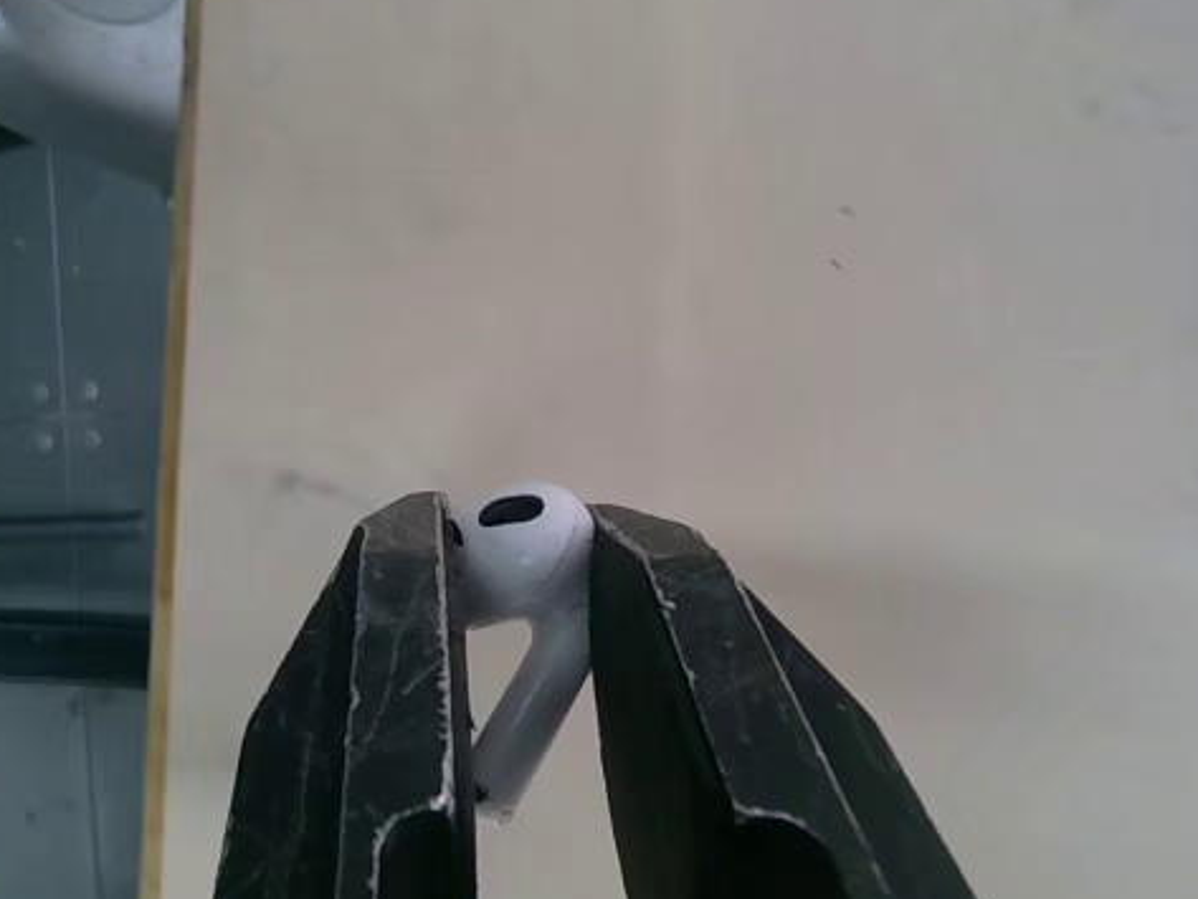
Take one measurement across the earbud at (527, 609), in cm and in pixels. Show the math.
Physical span ≈ 2.8 cm
Endpoints: (521, 488), (536, 773)
Span in pixels = sqrt((536 - 521)^2 + (773 - 488)^2) = 285 px
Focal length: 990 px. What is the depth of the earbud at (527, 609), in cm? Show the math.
Depth = focal length * physical span / span in pixels = 990 * 2.8 / 285 = 9.7 cm
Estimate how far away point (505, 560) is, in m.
0.095
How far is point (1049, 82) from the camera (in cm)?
10.2
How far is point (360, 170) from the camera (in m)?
0.104
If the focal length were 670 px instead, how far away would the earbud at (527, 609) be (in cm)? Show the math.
Depth = focal length * physical span / span in pixels = 670 * 2.8 / 285 = 6.6 cm
